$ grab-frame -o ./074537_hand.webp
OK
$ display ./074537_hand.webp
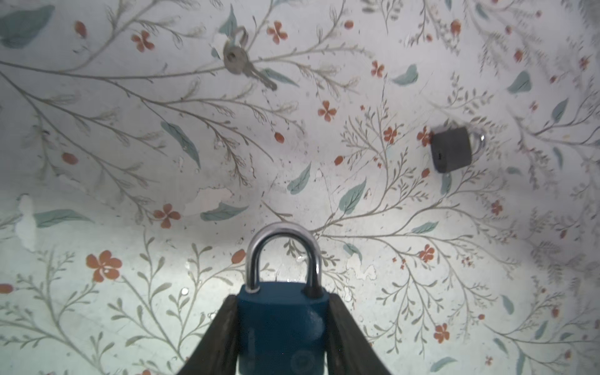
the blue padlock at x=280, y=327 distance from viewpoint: 3 inches
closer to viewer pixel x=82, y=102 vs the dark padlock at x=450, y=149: Pixel x=82, y=102
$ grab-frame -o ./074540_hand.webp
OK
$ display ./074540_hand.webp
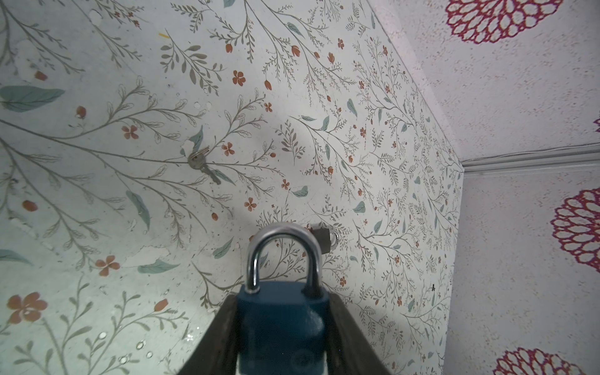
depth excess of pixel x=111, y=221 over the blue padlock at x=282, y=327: 4 inches
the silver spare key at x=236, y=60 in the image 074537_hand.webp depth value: 6 inches
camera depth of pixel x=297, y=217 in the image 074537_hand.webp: 6 inches
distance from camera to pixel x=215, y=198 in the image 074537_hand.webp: 6 inches
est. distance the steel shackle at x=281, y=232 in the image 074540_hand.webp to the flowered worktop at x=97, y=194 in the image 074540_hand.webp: 7 inches
